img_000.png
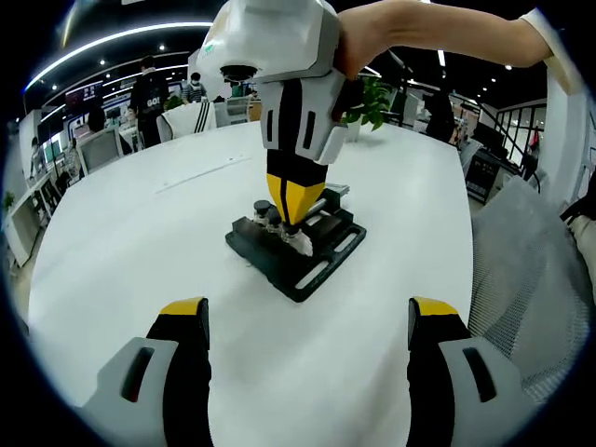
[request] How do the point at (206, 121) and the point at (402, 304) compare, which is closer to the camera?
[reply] point at (402, 304)
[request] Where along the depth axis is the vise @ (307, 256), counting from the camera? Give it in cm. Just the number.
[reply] 20.8
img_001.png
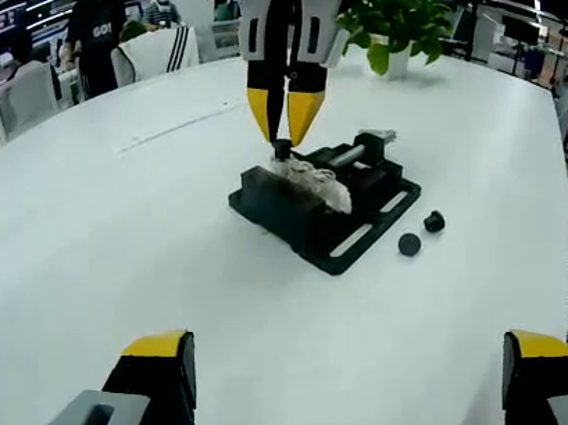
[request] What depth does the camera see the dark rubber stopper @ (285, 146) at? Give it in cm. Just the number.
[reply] 23.0
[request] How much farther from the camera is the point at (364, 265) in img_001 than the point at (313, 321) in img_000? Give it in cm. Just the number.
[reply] 4.7
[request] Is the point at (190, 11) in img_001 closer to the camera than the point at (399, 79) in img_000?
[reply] no
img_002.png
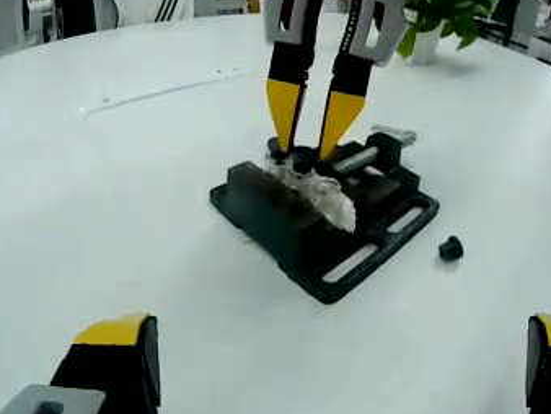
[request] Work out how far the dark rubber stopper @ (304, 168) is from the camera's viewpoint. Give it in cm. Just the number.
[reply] 21.5
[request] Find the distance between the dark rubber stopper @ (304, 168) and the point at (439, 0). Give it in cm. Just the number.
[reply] 66.4
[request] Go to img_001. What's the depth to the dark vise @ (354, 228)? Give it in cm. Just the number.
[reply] 24.3
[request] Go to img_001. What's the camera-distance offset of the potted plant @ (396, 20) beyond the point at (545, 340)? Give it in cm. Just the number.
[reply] 53.8
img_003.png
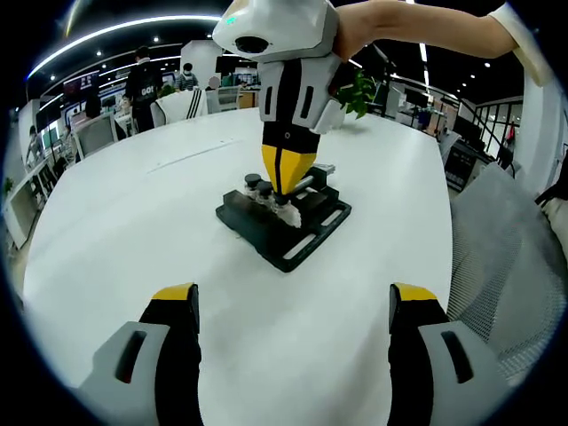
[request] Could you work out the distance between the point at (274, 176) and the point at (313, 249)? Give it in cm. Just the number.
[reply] 9.4
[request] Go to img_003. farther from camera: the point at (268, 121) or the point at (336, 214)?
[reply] point at (336, 214)
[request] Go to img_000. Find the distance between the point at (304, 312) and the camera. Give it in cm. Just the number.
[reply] 17.4
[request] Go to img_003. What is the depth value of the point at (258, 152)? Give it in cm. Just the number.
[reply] 44.7
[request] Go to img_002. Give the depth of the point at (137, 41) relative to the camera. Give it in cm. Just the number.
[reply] 72.3
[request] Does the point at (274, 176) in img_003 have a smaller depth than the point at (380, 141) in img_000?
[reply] yes
